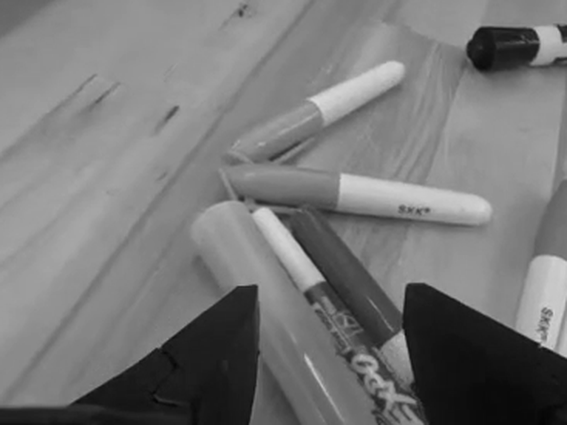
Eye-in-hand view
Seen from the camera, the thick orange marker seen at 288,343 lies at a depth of 4.6 inches.
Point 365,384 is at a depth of 4.6 inches.
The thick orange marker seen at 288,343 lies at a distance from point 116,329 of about 1.8 inches.
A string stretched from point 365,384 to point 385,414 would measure 0.3 inches.
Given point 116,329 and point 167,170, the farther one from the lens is point 167,170.
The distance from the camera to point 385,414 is 4.4 inches.
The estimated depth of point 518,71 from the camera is 8.7 inches.
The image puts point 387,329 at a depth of 5.0 inches.
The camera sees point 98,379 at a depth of 4.8 inches.
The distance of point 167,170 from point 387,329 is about 3.4 inches.
